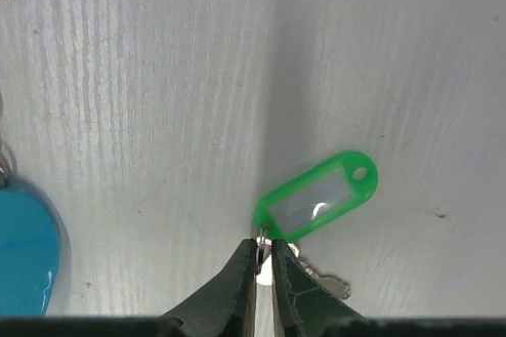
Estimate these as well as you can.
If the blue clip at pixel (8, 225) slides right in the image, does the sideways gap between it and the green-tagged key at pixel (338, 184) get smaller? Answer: Yes.
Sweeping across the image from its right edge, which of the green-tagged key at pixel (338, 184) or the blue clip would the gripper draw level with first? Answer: The green-tagged key.
